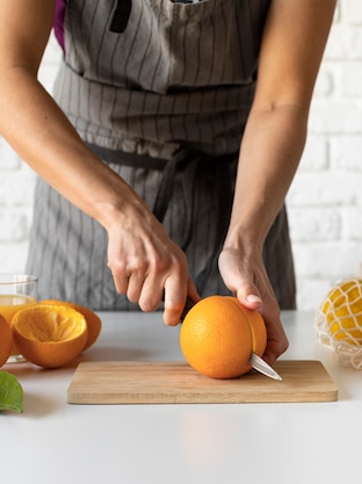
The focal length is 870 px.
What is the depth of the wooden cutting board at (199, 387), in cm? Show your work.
Endpoints: (70, 383), (333, 380)
Actual size ≈ 26.7 cm
Size in the image = √((333 − 70)² + (383 − 380)²) = 263 px
Depth = focal length × actual size / size in the image = 870 × 26.7 / 263 = 88.3 cm
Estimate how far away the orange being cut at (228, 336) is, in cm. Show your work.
Endpoints: (179, 336), (266, 336)
Actual size ≈ 8.9 cm
Size in the image = 266 − 179 = 87 px
Depth = focal length × actual size / size in the image = 870 × 8.9 / 87 = 89.0 cm
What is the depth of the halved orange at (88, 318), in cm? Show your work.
Endpoints: (42, 299), (88, 348)
Actual size ≈ 8.3 cm
Size in the image = √((88 − 42)² + (348 − 299)²) = 67 px
Depth = focal length × actual size / size in the image = 870 × 8.3 / 67 = 107.8 cm
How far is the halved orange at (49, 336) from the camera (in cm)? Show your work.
Endpoints: (12, 336), (87, 336)
Actual size ≈ 8.7 cm
Size in the image = 87 − 12 = 75 px
Depth = focal length × actual size / size in the image = 870 × 8.7 / 75 = 100.9 cm
